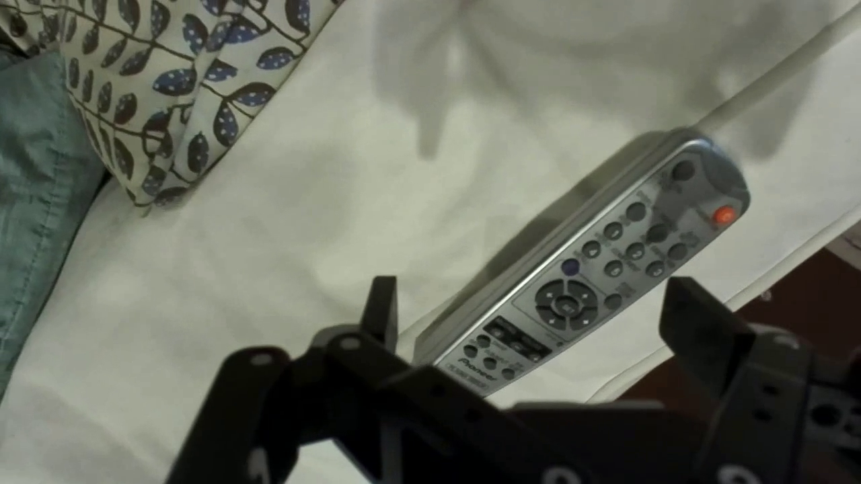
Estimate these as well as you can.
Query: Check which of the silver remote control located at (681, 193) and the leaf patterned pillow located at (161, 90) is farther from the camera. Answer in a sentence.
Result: Between the silver remote control located at (681, 193) and the leaf patterned pillow located at (161, 90), the greater distance from the camera belongs to the leaf patterned pillow.
